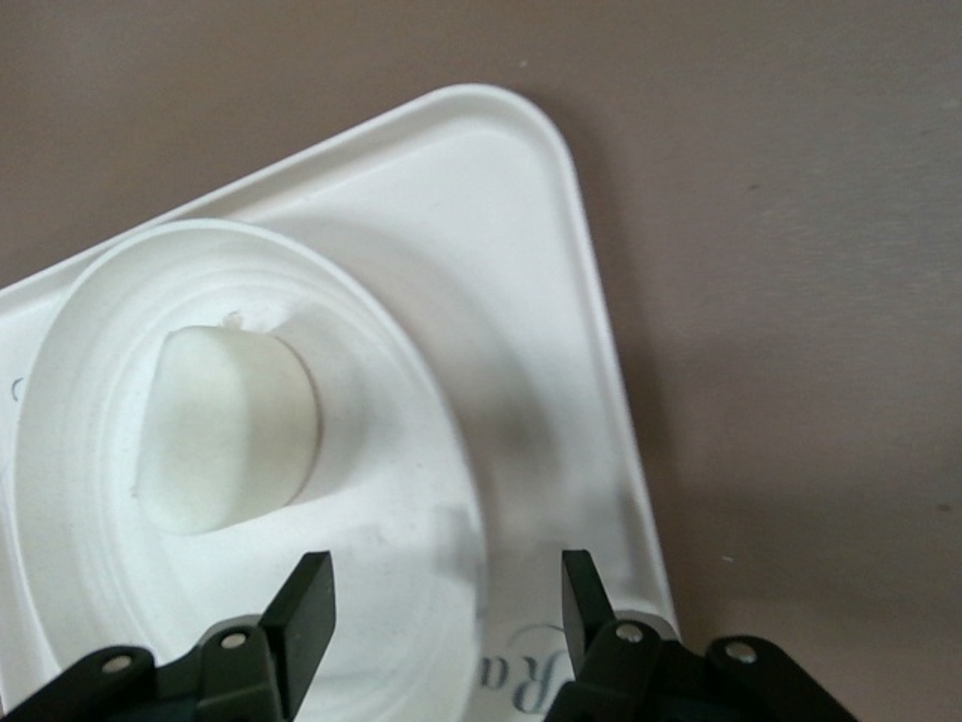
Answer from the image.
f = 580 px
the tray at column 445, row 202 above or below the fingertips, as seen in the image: above
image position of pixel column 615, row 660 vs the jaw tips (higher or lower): lower
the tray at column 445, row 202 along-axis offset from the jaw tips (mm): 23
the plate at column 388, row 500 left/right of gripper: left
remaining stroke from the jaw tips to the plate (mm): 27
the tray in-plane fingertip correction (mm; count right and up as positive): (-1, 106)
